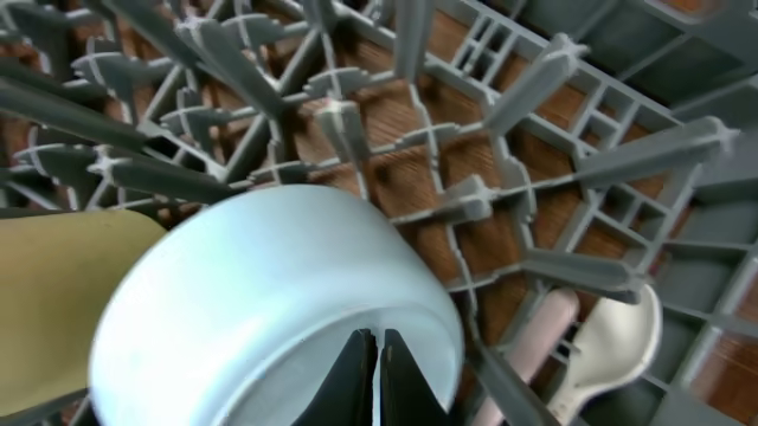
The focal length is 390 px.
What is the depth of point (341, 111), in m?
0.118
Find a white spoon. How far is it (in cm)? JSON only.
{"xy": [606, 343], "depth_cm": 14.9}
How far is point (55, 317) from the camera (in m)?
0.117
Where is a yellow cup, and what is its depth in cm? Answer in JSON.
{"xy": [53, 284], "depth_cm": 11.9}
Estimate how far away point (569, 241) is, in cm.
18.8
